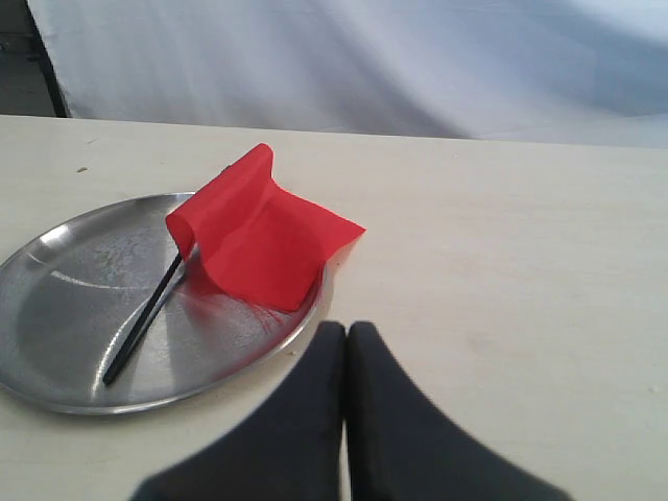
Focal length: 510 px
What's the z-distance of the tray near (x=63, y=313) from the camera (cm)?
About 38.8 centimetres
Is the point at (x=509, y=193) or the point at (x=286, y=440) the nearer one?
The point at (x=286, y=440)
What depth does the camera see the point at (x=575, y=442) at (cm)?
About 30.6 centimetres
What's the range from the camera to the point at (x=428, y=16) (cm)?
About 102.0 centimetres
